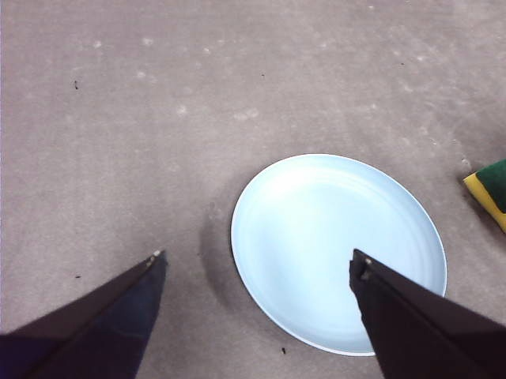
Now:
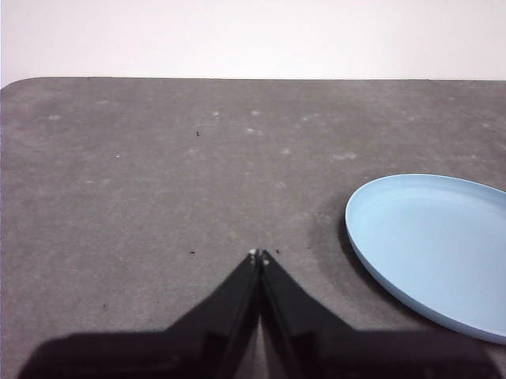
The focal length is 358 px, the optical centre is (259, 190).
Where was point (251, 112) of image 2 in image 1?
[143, 40]
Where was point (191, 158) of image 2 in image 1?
[70, 130]
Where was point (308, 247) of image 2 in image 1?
[198, 253]
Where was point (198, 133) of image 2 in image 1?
[76, 84]
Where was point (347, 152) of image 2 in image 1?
[249, 108]
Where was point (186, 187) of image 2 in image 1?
[67, 181]
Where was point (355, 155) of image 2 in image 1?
[257, 113]
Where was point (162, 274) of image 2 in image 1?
[48, 310]
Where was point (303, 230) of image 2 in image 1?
[194, 232]
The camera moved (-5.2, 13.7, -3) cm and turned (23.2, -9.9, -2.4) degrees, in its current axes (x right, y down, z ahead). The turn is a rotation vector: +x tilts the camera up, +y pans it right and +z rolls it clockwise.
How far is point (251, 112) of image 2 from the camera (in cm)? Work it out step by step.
Same point in image 1: (143, 40)
Lens distortion: small
With the camera's turn undone = (143, 40) rotated by (-23.2, 9.9, 2.4) degrees = (218, 193)
Disparity in y = 193 − 112 = 81 px
Pixels from centre = 193 − 190 = 3 px
Depth = (focal length × move down − pixels from centre × move ahead) / disparity = (358 × 13.7 − 3 × (-3)) / 81 = (4904.6 − (-9)) / 81 = 4913.6 / 81 = 60.7 cm
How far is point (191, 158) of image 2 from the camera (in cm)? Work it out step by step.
Same point in image 1: (70, 130)
Lens distortion: small
With the camera's turn undone = (70, 130) rotated by (-23.2, 9.9, 2.4) degrees = (142, 270)
Disparity in y = 270 − 158 = 112 px
Pixels from centre = 270 − 190 = 80 px
Depth = (focal length × move down − pixels from centre × move ahead) / disparity = (358 × 13.7 − 80 × (-3)) / 112 = (4904.6 − (-240)) / 112 = 5144.6 / 112 = 45.9 cm
